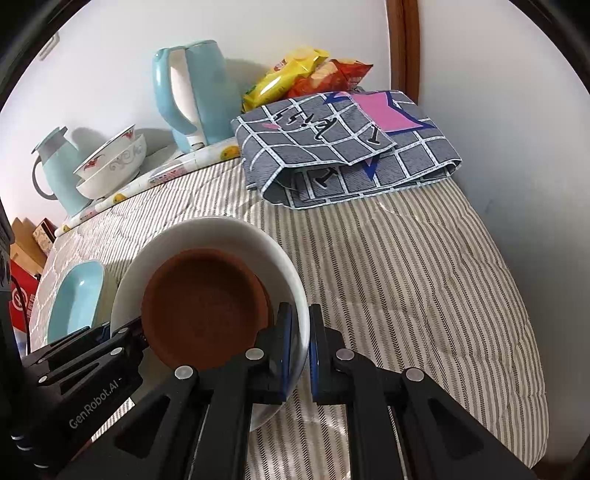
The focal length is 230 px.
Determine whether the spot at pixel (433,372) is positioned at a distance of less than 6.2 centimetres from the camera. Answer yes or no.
no
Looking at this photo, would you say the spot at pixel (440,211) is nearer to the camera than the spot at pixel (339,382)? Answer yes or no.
no
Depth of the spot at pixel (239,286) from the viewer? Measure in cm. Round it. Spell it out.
twelve centimetres
